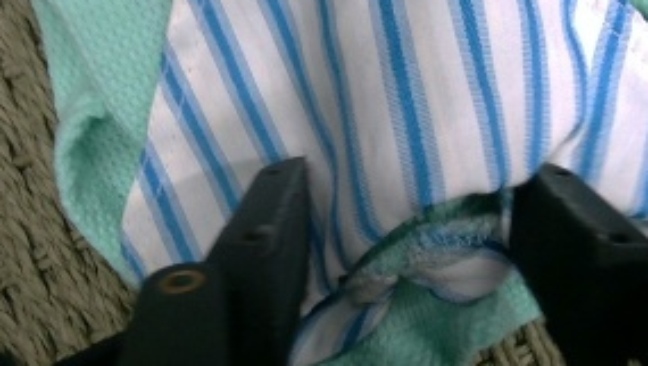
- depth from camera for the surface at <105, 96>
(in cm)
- 11.7 cm, roughly.
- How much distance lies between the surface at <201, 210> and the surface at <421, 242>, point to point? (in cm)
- 4.4 cm or so.
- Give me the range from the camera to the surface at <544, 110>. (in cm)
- Depth: 8.2 cm.
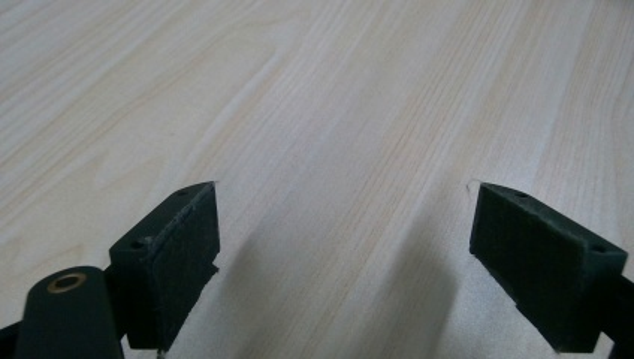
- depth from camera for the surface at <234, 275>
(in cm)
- 11.0 cm, roughly.
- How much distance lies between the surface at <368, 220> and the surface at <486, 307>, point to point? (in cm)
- 4.7 cm or so.
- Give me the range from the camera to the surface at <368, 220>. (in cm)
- Depth: 11.8 cm.
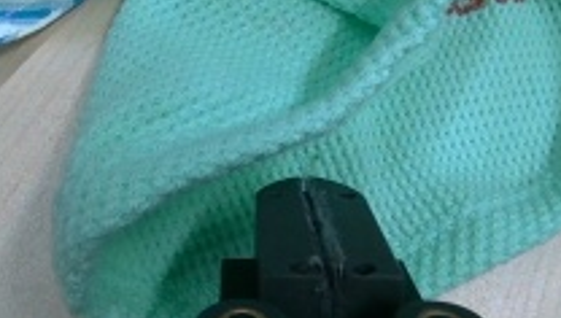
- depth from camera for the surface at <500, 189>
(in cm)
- 12.6 cm, roughly.
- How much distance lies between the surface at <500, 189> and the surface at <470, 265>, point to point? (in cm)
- 1.9 cm or so.
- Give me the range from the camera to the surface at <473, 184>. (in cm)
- Depth: 12.5 cm.
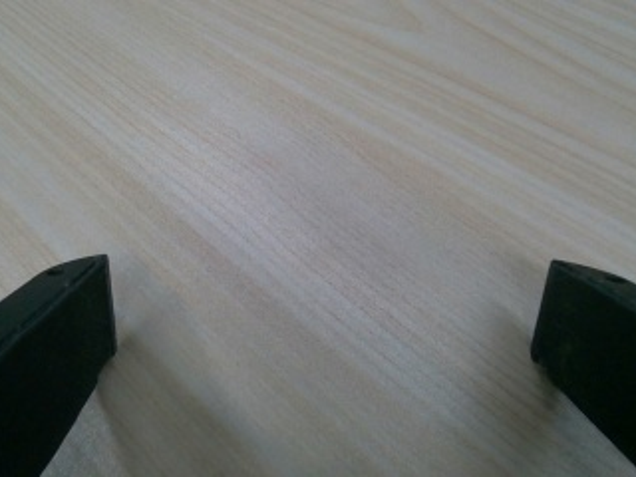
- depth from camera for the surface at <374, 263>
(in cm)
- 10.8 cm, roughly.
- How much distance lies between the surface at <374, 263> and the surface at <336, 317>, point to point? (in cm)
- 1.7 cm or so.
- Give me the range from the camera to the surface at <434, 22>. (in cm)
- Depth: 15.1 cm.
